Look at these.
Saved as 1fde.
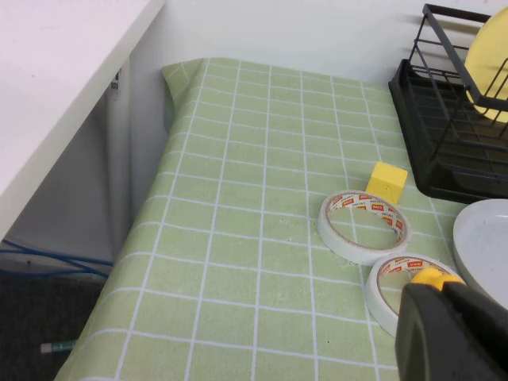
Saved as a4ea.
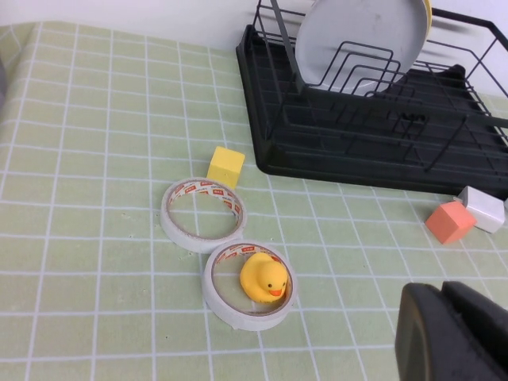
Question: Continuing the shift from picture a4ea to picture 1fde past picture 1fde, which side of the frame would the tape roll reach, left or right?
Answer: Right

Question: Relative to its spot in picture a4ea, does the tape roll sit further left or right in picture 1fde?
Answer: Right

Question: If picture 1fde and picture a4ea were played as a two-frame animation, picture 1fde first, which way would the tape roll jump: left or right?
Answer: Left

